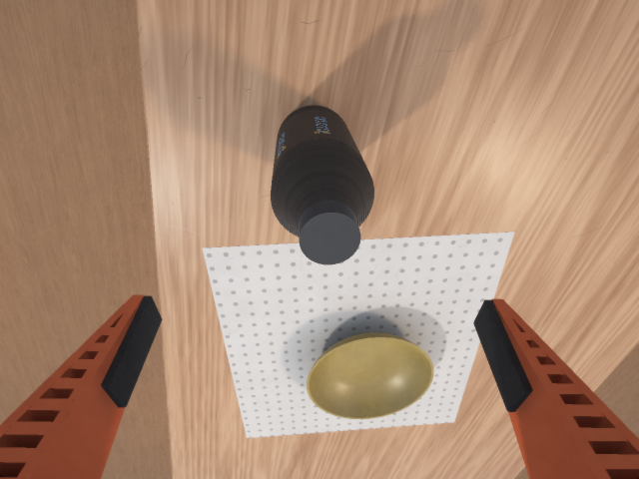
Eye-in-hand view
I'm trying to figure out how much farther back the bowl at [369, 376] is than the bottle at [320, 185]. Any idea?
28.2 centimeters.
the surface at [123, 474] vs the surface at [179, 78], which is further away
The surface at [123, 474].
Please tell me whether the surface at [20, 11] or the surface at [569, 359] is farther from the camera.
The surface at [20, 11].
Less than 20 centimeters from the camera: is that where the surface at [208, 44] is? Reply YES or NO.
NO.
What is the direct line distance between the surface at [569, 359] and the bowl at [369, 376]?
27.2 centimeters.
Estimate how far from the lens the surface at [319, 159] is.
19.1 centimeters.
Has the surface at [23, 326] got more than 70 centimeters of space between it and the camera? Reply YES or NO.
YES.
